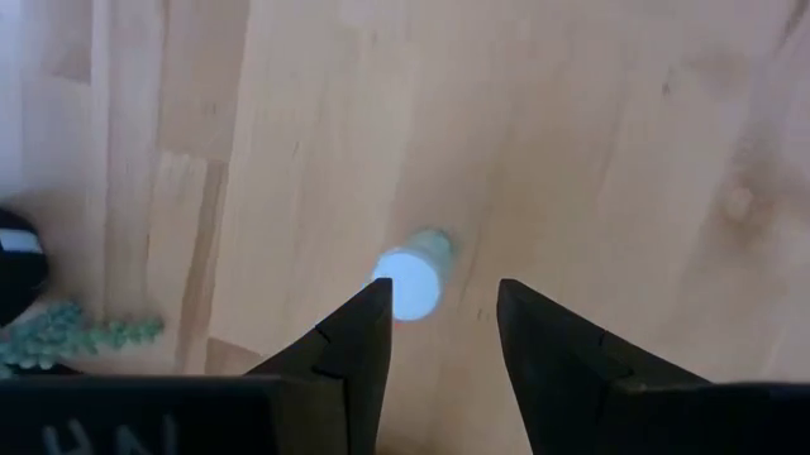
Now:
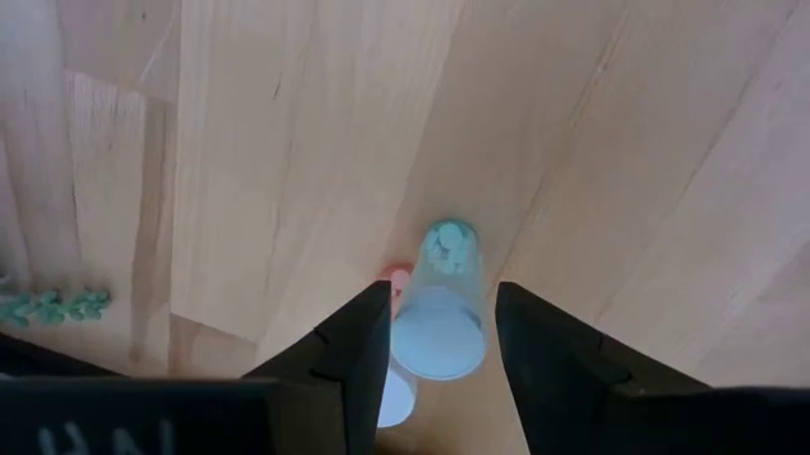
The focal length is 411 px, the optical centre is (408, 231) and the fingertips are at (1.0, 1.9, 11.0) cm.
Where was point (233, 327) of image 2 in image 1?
[257, 346]
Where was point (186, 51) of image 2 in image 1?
[238, 128]
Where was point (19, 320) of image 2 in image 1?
[89, 348]
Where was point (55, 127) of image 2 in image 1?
[143, 185]
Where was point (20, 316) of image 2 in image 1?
[92, 342]
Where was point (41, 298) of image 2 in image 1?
[110, 327]
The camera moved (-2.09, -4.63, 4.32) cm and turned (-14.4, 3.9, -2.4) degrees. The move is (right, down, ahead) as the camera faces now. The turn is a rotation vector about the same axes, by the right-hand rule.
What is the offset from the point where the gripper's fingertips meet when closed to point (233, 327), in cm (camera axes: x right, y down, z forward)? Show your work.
Match in image 1: (257, 346)
Lens distortion: small
With the camera's turn undone = (257, 346) rotated by (14.4, -3.9, 2.4) degrees = (228, 235)
Parallax in y = 235 - 327 = -92 px
Pixels from centre = 235 - 231 = 4 px
Depth = (focal length * move down - pixels from centre * move ahead) / parallax = (411 * (-4.63) - 4 * 4.32) / (-92) = (-1902.93 - 17.28) / (-92) = -1920.21 / (-92) = 20.9 cm
Right of the camera = (x - centre x) * depth / focal length = (233 - 408) * 20.9 / 411 = -8.9 cm
Down from the camera = (y - centre y) * depth / focal length = (327 - 231) * 20.9 / 411 = 4.9 cm
Offset = (right, down, depth) - fingertips = (-8.9, 4.9, 20.9) - (1.0, 1.9, 11.0) = (-9.9, 3.0, 9.9) cm
Would the fingertips close on that exact spot? no
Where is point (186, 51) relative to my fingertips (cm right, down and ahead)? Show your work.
Match in image 1: (238, 128)
Lens distortion: small
With the camera's turn undone = (238, 128) rotated by (14.4, -3.9, 2.4) degrees = (191, -7)
Parallax in y = -7 - 51 = -58 px
Pixels from centre = -7 - 231 = -238 px
Depth = (focal length * move down - pixels from centre * move ahead) / parallax = (411 * (-4.63) - (-238) * 4.32) / (-58) = (-1902.93 - (-1028.16)) / (-58) = -874.77 / (-58) = 15.1 cm
Right of the camera: about -8.3 cm
Down from the camera: about -6.7 cm
Offset = (right, down, depth) - fingertips = (-8.3, -6.7, 15.1) - (1.0, 1.9, 11.0) = (-9.3, -8.6, 4.1) cm
Would the fingertips close on that exact spot? no
